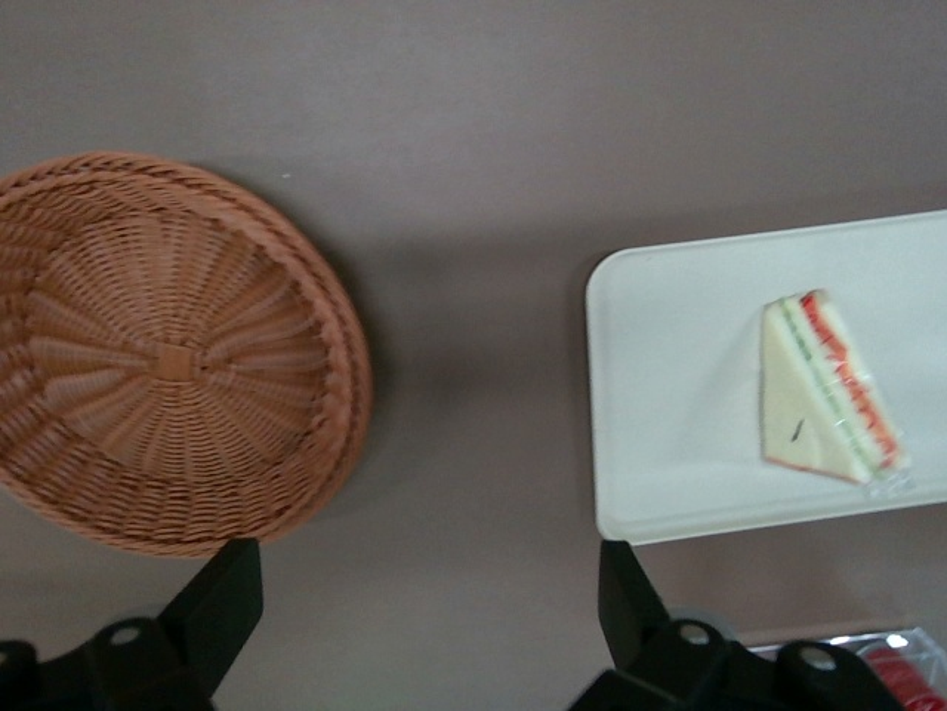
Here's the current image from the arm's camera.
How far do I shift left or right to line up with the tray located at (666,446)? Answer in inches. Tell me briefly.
7.0 inches to the right to line up with the tray located at (666,446).
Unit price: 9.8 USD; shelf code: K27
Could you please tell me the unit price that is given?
9.8 USD
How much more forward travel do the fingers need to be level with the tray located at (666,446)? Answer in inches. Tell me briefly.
Still 12.6 inches.
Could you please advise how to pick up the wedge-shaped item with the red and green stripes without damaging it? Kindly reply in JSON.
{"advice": "Grip it gently by its sides with light pressure, lift it slowly and keep it level, as it looks soft and easily squashed."}
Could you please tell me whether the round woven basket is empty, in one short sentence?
Yes, the round woven basket is empty.
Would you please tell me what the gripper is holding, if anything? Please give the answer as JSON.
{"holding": null}
